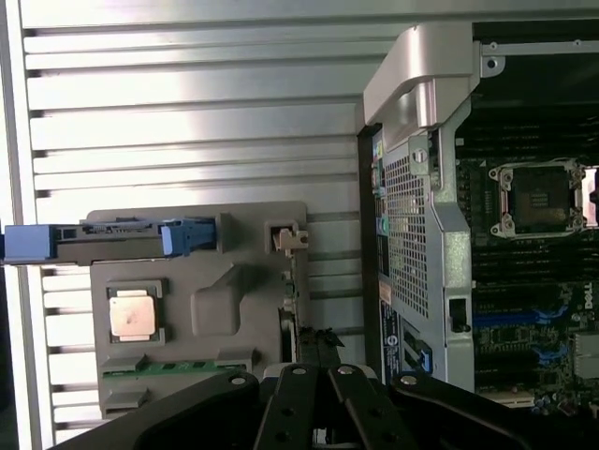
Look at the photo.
Check whether the distance from the camera to the surface at (339, 300) exceeds 30 cm. Answer yes or no.
Yes
How far is the gpu located at (291, 319) from me, looking through this camera?
30.4 cm
What distance separates the surface at (483, 280) from the camera?
36.4 cm
For this image, determine the depth of the surface at (317, 316).
38.2 cm
Does the surface at (333, 220) sit beyond the 30 cm mark from the camera? Answer yes or no.
Yes
Give me the direct distance from the gpu located at (291, 319) to the surface at (339, 300).
9.1 cm
Need depth of the surface at (489, 335) from the camera.
36.8 cm
